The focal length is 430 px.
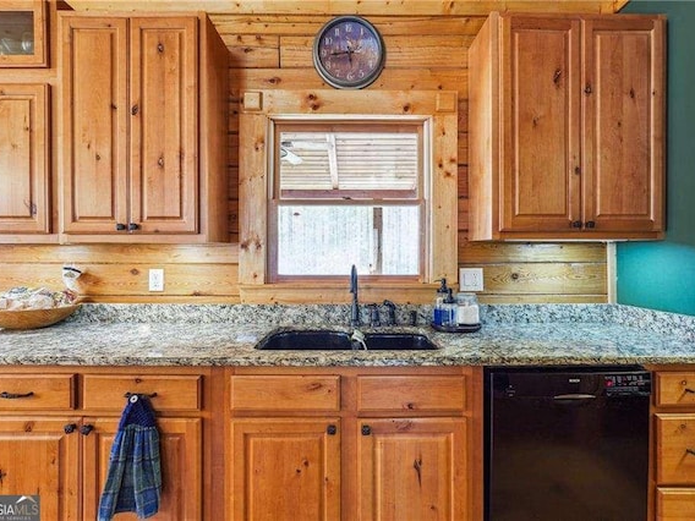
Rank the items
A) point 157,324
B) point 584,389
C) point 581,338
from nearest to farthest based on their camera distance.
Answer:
1. point 584,389
2. point 581,338
3. point 157,324

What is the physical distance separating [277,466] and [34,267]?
1.70 m

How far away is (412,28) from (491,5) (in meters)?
0.43

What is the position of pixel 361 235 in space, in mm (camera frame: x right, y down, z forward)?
(78, -137, 2323)

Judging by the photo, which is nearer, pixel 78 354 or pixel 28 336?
pixel 78 354

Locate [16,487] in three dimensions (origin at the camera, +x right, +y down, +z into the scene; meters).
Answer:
(-1.22, 0.84, 1.59)

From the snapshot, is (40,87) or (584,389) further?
(40,87)

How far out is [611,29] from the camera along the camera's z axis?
73.3 inches

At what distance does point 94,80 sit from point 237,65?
67 centimetres

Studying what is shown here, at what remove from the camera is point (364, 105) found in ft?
7.16

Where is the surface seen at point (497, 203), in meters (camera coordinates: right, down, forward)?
(0.67, -0.25, 1.88)

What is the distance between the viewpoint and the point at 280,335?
2071 mm

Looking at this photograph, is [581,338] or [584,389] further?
[581,338]

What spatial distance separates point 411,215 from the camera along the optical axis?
2302 millimetres

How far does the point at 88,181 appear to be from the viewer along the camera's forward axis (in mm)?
1920

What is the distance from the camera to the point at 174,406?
1.58m

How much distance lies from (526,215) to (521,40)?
769 millimetres

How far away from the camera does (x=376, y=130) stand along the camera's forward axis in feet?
7.46

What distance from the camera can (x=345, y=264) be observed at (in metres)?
2.31

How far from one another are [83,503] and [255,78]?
6.60ft

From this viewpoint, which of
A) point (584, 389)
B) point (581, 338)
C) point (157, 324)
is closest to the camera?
point (584, 389)

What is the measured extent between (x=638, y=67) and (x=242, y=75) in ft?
6.12

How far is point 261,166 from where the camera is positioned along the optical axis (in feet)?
7.24
